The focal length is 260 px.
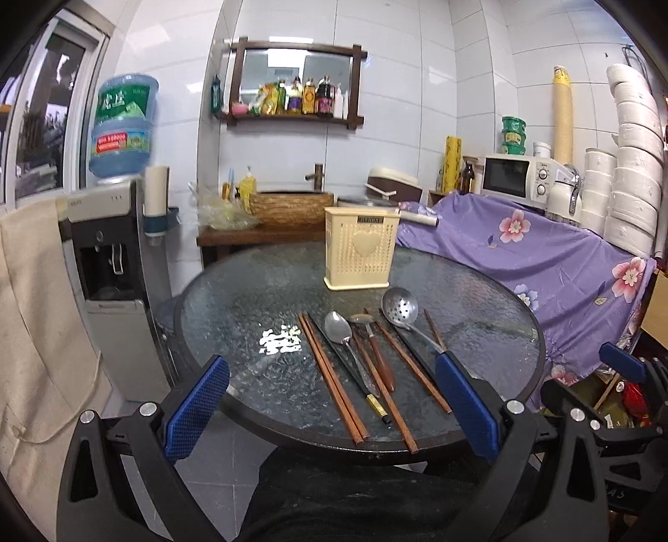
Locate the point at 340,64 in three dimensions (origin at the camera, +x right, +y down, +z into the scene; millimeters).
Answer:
(42, -1281, 1112)

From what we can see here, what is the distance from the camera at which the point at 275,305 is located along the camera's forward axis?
45.4cm

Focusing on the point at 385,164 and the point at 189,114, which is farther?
the point at 385,164

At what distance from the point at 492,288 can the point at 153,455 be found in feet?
2.365

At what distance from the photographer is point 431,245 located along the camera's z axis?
3.434 feet

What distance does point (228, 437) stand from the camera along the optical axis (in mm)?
814

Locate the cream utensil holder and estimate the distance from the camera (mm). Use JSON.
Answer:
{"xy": [360, 248], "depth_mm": 502}

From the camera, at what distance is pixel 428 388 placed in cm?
27.0

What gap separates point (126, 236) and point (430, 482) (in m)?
0.979

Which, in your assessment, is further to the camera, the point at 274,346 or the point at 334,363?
the point at 274,346

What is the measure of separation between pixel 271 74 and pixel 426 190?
1.222m

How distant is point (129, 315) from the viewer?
0.712m

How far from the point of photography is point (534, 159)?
2.640 feet

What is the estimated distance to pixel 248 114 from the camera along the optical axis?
106.5cm

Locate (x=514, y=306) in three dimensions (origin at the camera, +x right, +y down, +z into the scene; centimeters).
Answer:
(42.4, 6.0, 48.9)

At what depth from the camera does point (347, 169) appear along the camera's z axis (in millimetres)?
1390

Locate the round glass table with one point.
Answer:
[234,300]

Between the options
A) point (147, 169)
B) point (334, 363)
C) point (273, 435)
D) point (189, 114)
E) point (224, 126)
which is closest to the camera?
point (273, 435)

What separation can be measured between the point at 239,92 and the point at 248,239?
35.07 inches
